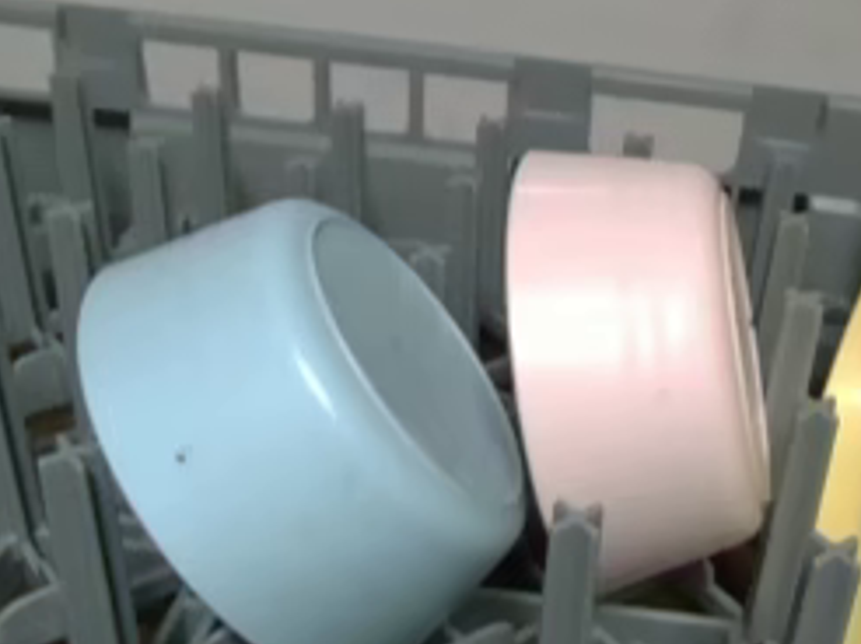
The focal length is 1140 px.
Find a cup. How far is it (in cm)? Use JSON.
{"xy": [292, 400], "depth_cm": 22.5}
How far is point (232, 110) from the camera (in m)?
0.479
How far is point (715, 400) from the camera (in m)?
0.258
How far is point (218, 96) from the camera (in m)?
0.465
